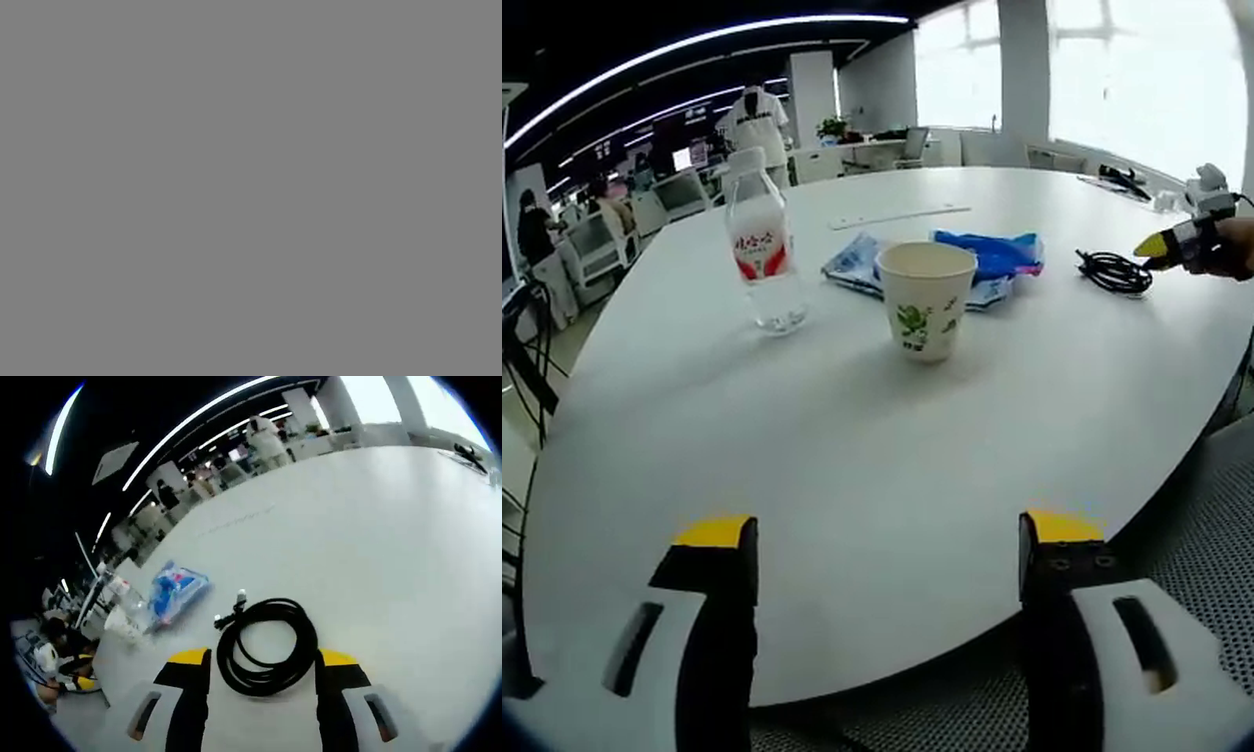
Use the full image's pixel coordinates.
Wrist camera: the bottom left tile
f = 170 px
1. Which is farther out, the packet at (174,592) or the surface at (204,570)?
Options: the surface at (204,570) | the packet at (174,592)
the surface at (204,570)
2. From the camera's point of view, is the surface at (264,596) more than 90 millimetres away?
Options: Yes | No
Yes
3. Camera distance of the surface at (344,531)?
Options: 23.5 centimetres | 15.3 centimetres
23.5 centimetres
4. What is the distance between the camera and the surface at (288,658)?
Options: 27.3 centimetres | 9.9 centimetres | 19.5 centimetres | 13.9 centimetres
13.9 centimetres
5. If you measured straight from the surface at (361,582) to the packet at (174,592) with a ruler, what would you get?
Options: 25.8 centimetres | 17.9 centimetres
25.8 centimetres
